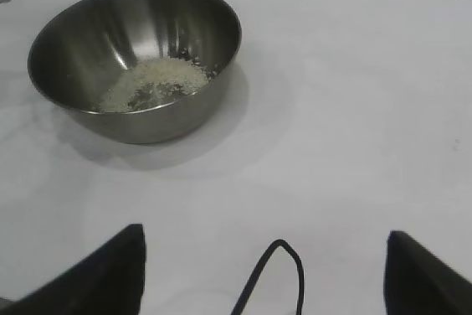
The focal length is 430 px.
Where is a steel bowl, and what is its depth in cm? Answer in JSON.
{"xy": [127, 25], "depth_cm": 51.8}
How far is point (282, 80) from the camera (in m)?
0.534
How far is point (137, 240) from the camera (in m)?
0.111
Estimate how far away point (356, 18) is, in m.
0.623
